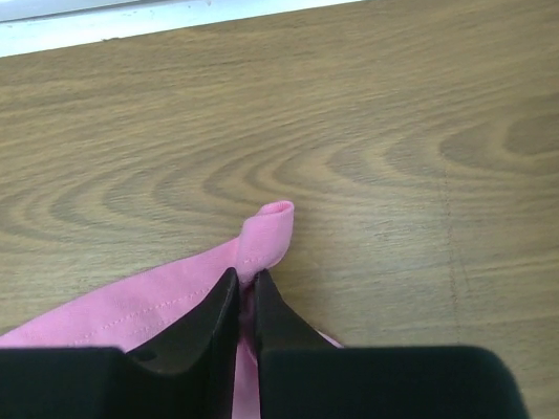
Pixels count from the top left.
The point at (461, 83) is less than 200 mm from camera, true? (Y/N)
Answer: Y.
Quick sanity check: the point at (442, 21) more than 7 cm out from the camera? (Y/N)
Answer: Y.
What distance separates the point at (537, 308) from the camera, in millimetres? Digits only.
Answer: 153
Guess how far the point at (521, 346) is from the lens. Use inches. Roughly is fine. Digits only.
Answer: 6
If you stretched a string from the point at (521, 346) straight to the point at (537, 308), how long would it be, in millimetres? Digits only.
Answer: 15
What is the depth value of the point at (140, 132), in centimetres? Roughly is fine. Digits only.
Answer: 16
